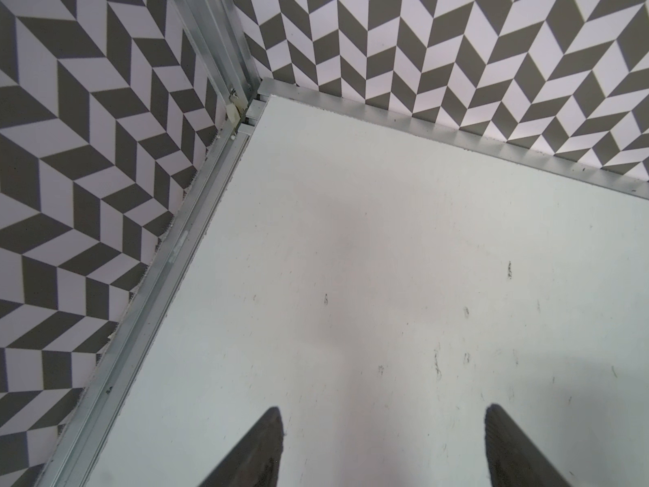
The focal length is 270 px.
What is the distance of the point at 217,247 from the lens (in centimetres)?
24.4

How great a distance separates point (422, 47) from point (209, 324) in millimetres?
280

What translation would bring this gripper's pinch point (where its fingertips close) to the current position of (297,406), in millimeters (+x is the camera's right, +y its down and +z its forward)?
(-33, 50, 97)

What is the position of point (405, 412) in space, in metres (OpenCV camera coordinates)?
(0.057, 0.110, 0.179)

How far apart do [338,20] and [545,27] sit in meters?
0.17

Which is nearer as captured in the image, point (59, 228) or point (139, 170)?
point (59, 228)

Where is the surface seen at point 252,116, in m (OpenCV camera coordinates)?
(-0.075, -0.128, 0.320)

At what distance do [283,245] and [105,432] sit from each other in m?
0.19

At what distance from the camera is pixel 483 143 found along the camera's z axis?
0.903 feet

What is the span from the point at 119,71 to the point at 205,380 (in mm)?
219

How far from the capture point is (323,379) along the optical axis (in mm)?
193

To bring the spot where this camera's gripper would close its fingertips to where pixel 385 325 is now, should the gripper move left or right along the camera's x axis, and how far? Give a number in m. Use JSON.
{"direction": "right", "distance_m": 0.033}

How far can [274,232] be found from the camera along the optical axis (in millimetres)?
242

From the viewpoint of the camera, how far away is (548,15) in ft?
0.60

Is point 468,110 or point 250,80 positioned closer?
point 468,110

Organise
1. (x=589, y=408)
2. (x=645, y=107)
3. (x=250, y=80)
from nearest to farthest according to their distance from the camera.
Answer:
(x=589, y=408) < (x=645, y=107) < (x=250, y=80)

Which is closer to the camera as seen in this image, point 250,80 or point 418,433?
point 418,433

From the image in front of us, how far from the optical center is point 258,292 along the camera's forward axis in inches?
8.76

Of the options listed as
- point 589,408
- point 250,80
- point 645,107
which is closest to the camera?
point 589,408

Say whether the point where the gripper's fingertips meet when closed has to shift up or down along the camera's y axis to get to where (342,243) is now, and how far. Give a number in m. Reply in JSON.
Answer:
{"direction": "up", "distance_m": 0.055}

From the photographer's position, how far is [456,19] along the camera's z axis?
0.695ft

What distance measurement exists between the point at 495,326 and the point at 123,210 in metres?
0.32

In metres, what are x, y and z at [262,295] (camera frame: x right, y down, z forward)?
(-0.046, 0.039, 0.221)

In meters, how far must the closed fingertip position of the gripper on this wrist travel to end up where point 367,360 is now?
0.11

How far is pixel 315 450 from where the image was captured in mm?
177

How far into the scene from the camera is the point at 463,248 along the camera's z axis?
0.22 meters

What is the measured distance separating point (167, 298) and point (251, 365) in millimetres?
120
